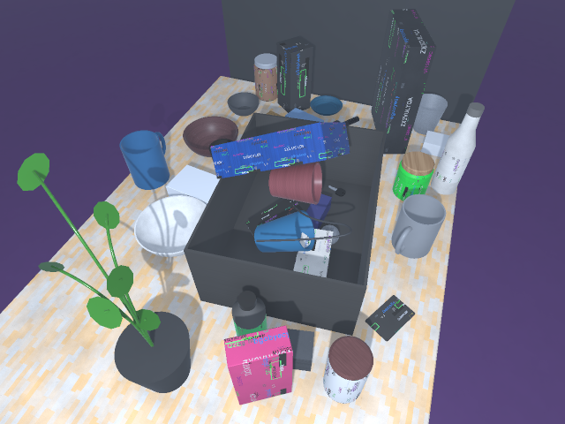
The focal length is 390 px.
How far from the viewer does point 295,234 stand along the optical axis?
71.2cm

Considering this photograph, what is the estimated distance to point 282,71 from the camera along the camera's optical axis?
43.83 inches

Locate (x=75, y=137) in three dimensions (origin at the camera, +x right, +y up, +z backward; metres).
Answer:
(-1.175, 0.423, -2.209)

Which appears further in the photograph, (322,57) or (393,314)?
(322,57)

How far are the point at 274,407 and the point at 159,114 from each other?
2.069 metres

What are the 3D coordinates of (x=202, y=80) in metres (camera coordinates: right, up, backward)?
(-0.533, 0.875, -2.597)

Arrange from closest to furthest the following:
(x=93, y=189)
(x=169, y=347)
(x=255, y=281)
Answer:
(x=169, y=347) < (x=255, y=281) < (x=93, y=189)

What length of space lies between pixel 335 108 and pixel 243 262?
28.65 inches

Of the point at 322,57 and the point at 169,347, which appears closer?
the point at 169,347

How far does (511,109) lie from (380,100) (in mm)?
1720

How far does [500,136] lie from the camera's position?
2182 millimetres

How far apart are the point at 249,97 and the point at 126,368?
859 mm

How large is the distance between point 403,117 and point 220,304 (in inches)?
24.67

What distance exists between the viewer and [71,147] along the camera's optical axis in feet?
7.062

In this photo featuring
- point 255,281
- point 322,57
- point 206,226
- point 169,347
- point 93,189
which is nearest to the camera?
point 169,347

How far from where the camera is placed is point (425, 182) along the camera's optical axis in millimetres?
885

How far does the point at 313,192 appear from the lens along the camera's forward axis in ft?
2.574

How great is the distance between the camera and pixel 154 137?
3.105ft

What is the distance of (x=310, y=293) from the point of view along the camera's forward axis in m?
0.644

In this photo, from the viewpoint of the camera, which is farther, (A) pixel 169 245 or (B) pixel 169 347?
(A) pixel 169 245

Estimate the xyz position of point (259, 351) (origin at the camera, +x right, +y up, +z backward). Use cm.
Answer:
(-3.0, -18.7, -52.4)

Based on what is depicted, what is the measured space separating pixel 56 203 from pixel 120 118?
81.28 inches

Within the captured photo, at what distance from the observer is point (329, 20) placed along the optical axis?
3.786ft
